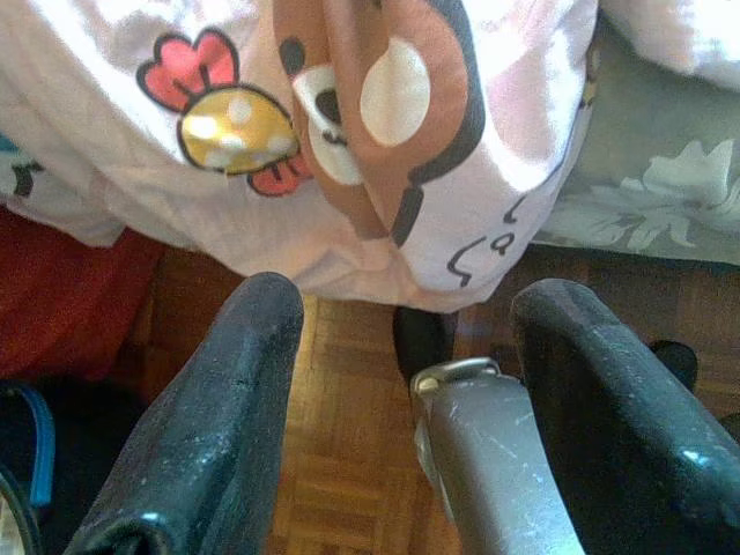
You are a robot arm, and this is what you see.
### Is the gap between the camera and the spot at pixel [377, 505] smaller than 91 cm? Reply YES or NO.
YES

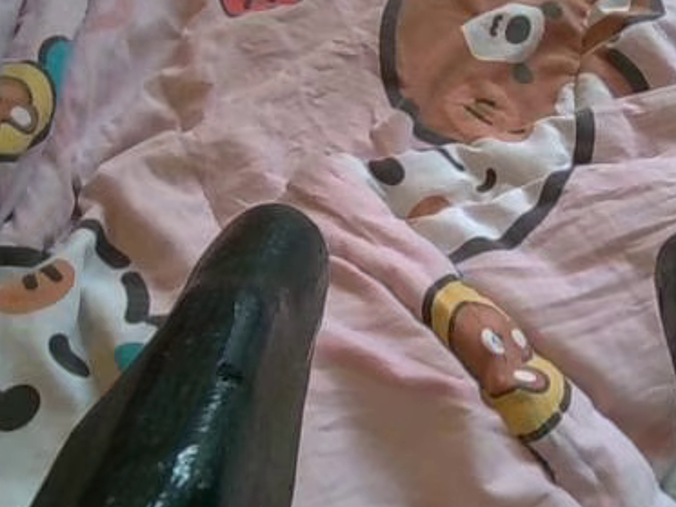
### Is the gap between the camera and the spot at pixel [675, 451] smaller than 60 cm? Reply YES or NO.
YES

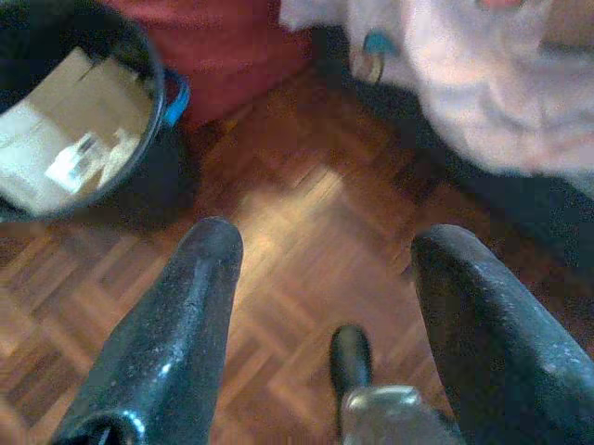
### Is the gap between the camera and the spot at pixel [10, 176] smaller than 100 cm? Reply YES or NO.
YES

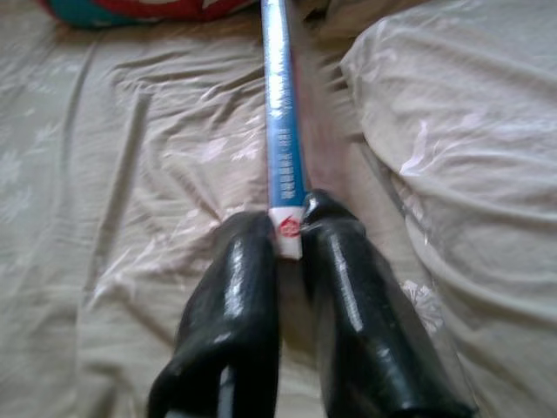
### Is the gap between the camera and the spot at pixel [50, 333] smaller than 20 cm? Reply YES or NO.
NO

